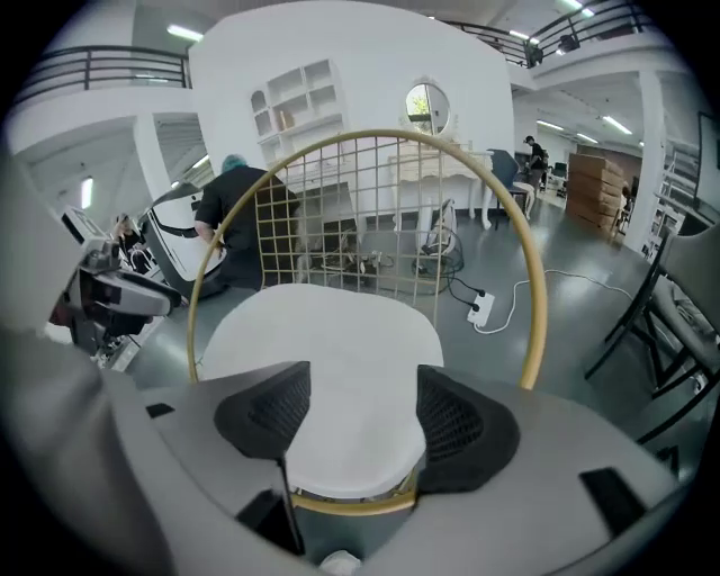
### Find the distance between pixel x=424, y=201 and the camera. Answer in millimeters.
1784 mm

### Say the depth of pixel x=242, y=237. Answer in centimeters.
83.0 cm

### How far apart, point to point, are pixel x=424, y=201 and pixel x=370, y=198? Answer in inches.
24.6 in

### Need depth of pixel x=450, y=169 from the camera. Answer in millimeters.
1230 mm

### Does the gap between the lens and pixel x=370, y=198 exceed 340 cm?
No

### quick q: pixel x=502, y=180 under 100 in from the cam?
Yes

